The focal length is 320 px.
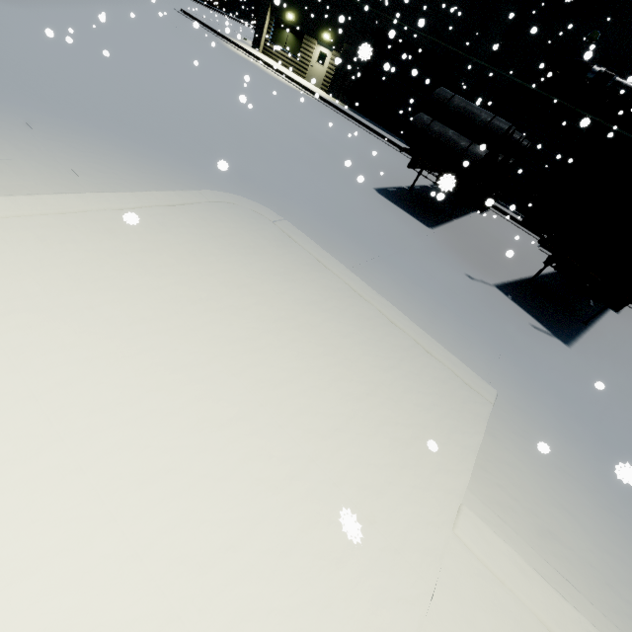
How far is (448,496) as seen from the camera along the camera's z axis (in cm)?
291

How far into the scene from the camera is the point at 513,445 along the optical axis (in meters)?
4.16

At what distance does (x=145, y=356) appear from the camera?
8.89ft

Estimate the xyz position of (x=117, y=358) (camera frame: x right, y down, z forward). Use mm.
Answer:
(-1633, 353, 2594)

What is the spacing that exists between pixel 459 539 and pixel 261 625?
1744 millimetres

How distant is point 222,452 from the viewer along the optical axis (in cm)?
240

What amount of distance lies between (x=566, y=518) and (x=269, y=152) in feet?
31.5

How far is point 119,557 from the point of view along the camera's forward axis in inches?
70.2

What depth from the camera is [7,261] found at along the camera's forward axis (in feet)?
9.28

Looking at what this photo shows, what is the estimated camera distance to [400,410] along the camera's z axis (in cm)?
343

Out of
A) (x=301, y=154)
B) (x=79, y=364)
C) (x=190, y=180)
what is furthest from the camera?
(x=301, y=154)

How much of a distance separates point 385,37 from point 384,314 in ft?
74.9

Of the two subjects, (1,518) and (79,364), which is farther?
(79,364)

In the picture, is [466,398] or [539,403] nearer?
[466,398]

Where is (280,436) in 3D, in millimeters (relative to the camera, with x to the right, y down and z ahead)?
(-297, 1024, 2676)

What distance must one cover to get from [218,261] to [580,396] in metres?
6.80

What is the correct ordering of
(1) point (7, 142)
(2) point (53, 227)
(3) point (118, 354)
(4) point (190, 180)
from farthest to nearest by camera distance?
1. (4) point (190, 180)
2. (1) point (7, 142)
3. (2) point (53, 227)
4. (3) point (118, 354)

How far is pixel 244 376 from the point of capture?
2959 millimetres

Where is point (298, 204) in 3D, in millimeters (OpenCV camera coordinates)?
(-385, -2472, 7031)

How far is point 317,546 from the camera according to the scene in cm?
221

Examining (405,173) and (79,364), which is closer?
(79,364)

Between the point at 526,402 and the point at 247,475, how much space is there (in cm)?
468

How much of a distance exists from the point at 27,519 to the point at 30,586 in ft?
1.05
